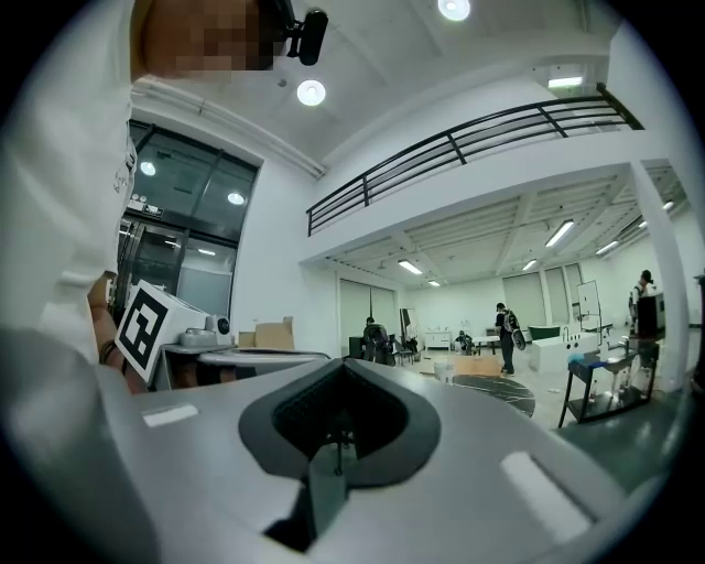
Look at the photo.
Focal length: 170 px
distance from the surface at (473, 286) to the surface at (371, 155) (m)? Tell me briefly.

6.30 m or so.

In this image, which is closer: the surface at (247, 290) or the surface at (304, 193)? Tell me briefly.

The surface at (247, 290), by the look of it.

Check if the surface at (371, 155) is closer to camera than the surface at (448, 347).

Yes.

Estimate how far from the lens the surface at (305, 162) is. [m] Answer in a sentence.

I'd say 3.95 m.

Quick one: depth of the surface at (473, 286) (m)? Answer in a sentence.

It's roughly 6.10 m from the lens.

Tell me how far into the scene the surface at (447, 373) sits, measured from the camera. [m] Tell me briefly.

Roughly 1.02 m from the viewpoint.

